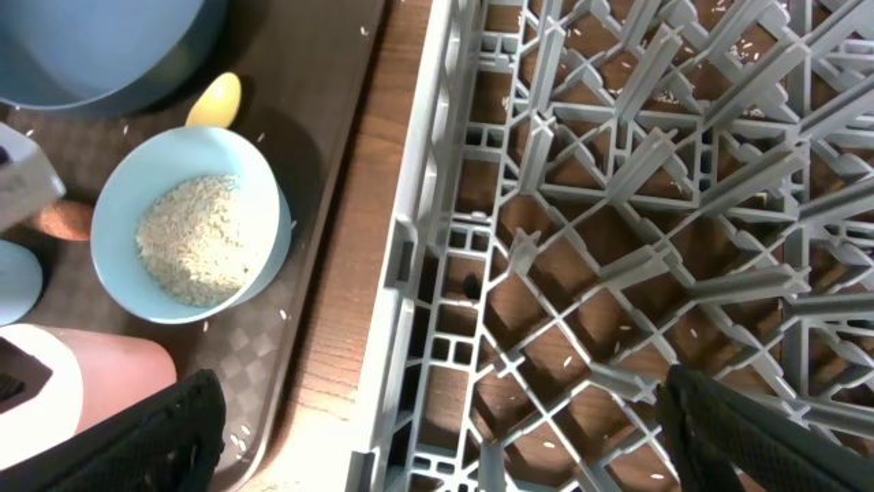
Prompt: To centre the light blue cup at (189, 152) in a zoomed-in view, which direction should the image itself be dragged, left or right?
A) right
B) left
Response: A

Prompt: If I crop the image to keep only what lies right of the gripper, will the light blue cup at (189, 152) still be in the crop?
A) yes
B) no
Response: B

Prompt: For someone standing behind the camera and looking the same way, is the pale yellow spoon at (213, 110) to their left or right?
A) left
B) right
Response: A

